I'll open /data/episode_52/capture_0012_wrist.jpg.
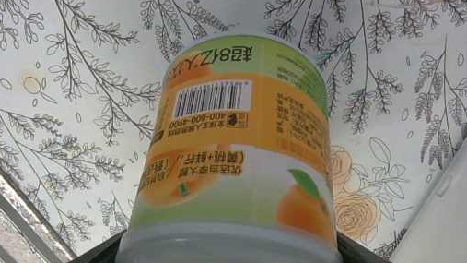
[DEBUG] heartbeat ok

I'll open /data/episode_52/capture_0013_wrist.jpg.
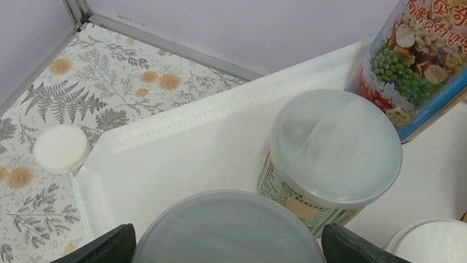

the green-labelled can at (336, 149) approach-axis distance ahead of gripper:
4.7 cm
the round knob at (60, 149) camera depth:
23.9 cm
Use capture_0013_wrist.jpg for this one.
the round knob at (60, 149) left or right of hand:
left
